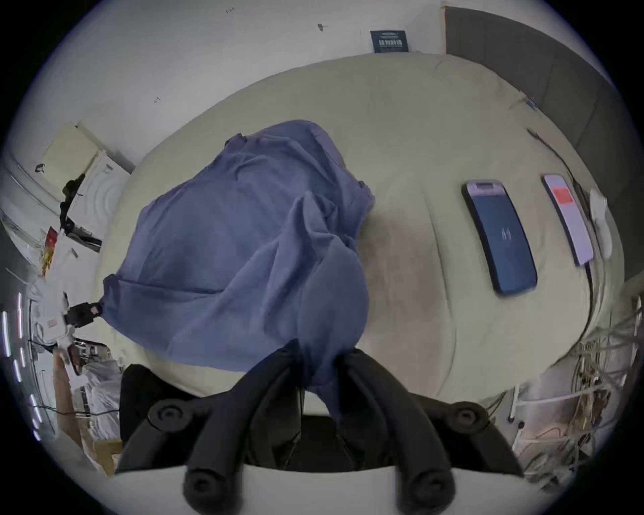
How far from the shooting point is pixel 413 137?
0.776 ft

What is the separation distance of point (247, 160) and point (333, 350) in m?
0.308

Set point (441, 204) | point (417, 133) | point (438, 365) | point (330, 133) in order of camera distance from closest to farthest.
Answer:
point (438, 365) → point (441, 204) → point (417, 133) → point (330, 133)

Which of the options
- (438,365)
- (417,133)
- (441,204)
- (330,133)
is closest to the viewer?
(438,365)

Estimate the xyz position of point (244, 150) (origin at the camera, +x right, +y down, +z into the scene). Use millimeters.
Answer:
(-136, -189, 282)

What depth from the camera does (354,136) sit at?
26.6cm

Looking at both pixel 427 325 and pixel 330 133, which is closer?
pixel 427 325

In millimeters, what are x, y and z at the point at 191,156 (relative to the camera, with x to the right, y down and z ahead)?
(-388, -303, 427)

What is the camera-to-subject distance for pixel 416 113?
0.828 ft

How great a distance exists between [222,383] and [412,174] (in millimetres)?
372

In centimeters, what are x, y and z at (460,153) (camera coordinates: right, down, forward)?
(20.7, -15.7, 20.8)

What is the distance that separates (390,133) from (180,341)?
456mm

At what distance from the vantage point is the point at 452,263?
0.566ft

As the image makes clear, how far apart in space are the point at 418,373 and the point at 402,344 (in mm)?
35

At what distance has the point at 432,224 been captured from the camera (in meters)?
0.192

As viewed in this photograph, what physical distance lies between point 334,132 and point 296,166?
0.107m

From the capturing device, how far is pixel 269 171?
10.13 inches

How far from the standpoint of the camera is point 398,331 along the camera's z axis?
0.549 ft

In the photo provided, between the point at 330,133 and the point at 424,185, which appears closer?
the point at 424,185

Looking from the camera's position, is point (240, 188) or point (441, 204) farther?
point (240, 188)

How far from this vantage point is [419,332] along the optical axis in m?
0.161

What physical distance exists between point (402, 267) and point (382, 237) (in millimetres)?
40

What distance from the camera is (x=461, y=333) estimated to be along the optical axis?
5.82 inches
